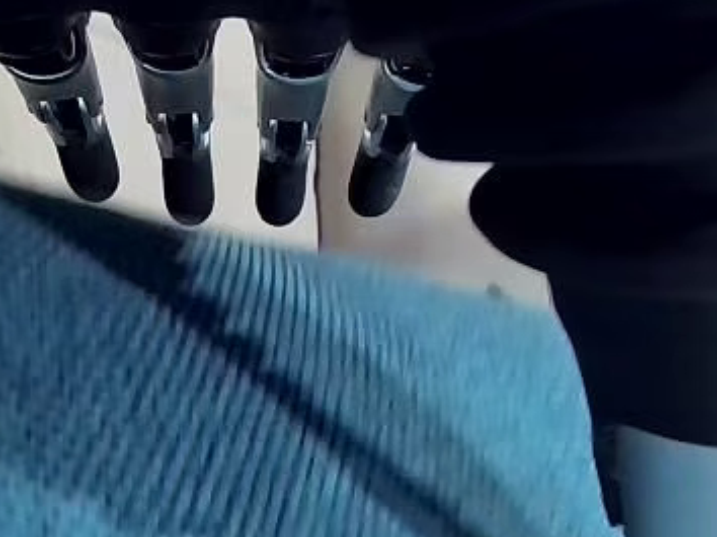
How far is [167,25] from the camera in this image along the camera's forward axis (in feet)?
0.335

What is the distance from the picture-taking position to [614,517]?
0.097 meters

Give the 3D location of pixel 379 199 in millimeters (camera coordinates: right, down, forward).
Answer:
(5, -17, 159)

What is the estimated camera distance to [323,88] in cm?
15.8

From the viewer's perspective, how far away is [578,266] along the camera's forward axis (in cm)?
6.8

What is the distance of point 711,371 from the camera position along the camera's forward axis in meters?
0.069

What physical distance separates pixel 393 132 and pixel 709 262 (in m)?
0.106

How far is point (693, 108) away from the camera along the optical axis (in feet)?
0.175

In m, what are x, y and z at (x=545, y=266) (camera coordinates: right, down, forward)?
(0.021, 0.000, 0.072)

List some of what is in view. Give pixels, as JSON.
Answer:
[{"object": "teal fabric", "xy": [49, 503]}]

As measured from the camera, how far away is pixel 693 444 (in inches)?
3.01

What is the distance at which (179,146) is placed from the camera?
16.2 cm
